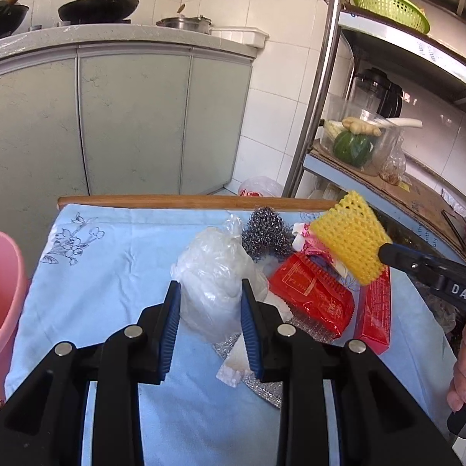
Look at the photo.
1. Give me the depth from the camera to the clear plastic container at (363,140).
18 inches
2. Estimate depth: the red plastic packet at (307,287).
8 inches
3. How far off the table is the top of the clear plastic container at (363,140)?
7 inches
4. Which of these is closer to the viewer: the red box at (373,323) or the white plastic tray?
The red box
